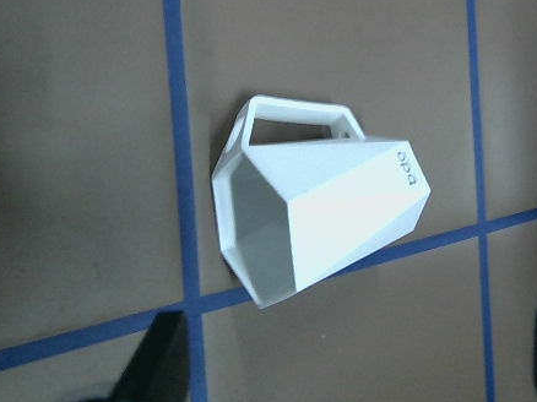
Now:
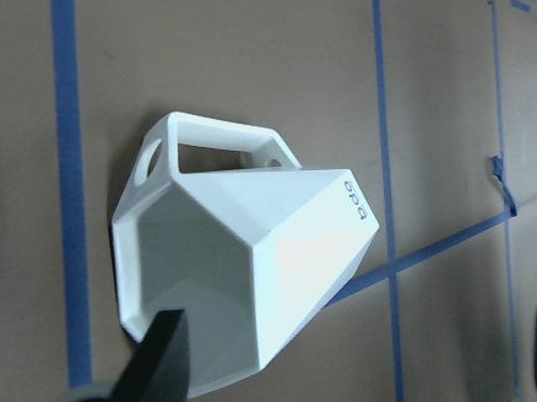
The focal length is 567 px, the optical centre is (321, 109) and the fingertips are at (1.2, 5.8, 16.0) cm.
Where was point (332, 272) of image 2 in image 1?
[374, 226]
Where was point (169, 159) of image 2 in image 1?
[243, 134]
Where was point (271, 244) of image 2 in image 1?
[307, 201]
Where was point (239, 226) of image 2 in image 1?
[282, 186]
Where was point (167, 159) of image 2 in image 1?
[242, 134]
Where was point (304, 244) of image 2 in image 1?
[343, 203]
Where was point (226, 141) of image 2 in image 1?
[302, 117]
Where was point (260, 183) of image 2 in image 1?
[314, 153]
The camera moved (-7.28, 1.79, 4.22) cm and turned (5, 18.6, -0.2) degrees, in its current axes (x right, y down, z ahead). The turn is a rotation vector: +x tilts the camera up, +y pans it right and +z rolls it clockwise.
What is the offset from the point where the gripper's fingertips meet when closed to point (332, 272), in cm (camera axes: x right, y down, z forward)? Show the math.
In image 1: (374, 226)
Lens distortion: small
Without the rotation = (374, 226) rotated by (-5, -18.6, 0.2) degrees = (186, 282)
Disparity in x = 186 - 332 = -146 px
Pixels from centre = 186 - 321 = -135 px
Depth = (focal length * move right - pixels from centre * move ahead) / disparity = (567 * (-7.28) - (-135) * 4.22) / (-146) = (-4127.76 - (-569.7)) / (-146) = -3558.06 / (-146) = 24.4 cm
Right of the camera = (x - centre x) * depth / focal length = (332 - 321) * 24.4 / 567 = 0.5 cm
Down from the camera = (y - centre y) * depth / focal length = (272 - 109) * 24.4 / 567 = 7.0 cm
From the fingertips = (right, down, depth) - fingertips = (0.5, 7.0, 24.4) - (1.2, 5.8, 16.0) = (-0.7, 1.2, 8.4) cm
If I closed now, would that point be between the fingertips? no
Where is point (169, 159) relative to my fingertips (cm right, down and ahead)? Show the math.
In image 1: (243, 134)
Lens distortion: small
Without the rotation = (243, 134) rotated by (-5, -18.6, 0.2) degrees = (37, 189)
Disparity in x = 37 - 169 = -132 px
Pixels from centre = 37 - 321 = -284 px
Depth = (focal length * move right - pixels from centre * move ahead) / disparity = (567 * (-7.28) - (-284) * 4.22) / (-132) = (-4127.76 - (-1198.48)) / (-132) = -2929.28 / (-132) = 22.2 cm
Right of the camera = (x - centre x) * depth / focal length = (169 - 321) * 22.2 / 567 = -6.0 cm
Down from the camera = (y - centre y) * depth / focal length = (159 - 109) * 22.2 / 567 = 2.0 cm
From the fingertips = (right, down, depth) - fingertips = (-6.0, 2.0, 22.2) - (1.2, 5.8, 16.0) = (-7.2, -3.8, 6.2) cm
If I closed now, would that point be between the fingertips? no
